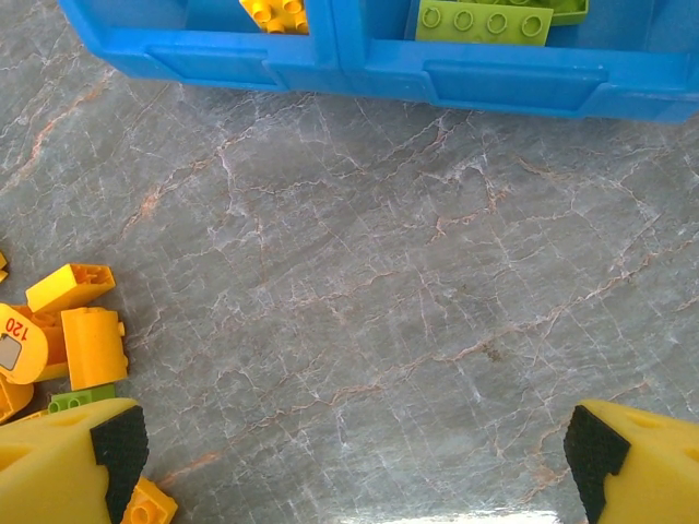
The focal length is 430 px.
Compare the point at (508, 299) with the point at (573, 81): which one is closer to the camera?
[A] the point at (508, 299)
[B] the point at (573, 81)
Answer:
[B] the point at (573, 81)
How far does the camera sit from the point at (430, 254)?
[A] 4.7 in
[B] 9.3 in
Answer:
[B] 9.3 in
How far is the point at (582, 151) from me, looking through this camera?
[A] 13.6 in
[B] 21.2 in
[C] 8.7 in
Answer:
[C] 8.7 in
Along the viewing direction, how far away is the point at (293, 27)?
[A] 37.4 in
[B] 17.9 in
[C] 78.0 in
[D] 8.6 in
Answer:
[D] 8.6 in
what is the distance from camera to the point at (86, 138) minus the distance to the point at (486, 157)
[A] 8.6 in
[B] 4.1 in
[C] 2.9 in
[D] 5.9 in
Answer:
[C] 2.9 in
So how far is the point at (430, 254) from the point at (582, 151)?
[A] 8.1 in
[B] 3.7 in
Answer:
[B] 3.7 in
